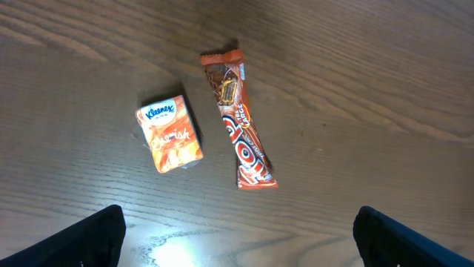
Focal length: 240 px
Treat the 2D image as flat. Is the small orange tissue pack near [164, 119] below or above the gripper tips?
In the 2D image, the small orange tissue pack near [164, 119] is above the gripper tips.

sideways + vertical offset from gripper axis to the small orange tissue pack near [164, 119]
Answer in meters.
Move 0.079 m left and 0.026 m down.

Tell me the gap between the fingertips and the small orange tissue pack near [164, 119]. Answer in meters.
Something like 0.186 m.

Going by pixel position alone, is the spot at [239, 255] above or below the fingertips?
The spot at [239, 255] appears below the fingertips in the frame.

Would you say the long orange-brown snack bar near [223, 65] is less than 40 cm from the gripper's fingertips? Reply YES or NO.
YES

